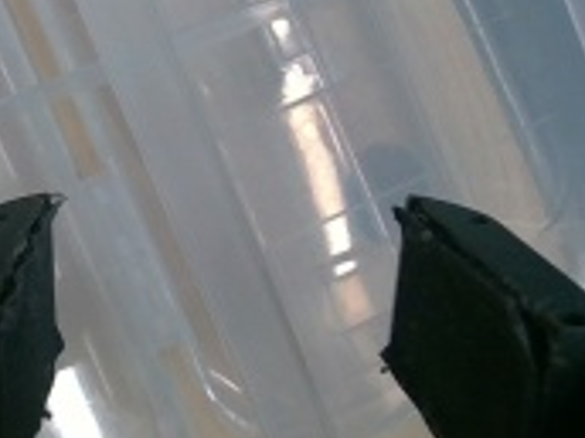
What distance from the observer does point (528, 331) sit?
0.267 feet

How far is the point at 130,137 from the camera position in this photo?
0.30m

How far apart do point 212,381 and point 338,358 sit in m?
0.06

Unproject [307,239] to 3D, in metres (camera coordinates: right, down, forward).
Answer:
(0.005, 0.009, 0.334)

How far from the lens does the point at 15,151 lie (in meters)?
0.28

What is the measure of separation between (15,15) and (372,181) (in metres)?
0.17

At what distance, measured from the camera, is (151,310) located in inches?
11.83

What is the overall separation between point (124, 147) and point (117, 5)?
2.36 inches

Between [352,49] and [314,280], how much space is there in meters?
0.11

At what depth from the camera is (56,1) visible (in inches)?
11.43

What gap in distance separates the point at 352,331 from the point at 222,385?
65 mm

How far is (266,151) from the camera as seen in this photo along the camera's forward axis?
1.073 ft

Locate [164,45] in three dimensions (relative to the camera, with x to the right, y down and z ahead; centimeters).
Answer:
(-5.4, -7.3, 30.7)

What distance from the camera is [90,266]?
0.29 meters

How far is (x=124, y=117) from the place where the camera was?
11.59 inches

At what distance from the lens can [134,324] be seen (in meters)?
0.30

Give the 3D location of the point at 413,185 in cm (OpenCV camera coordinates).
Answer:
(5.5, -1.6, 36.5)

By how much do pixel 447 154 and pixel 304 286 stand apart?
0.336 feet
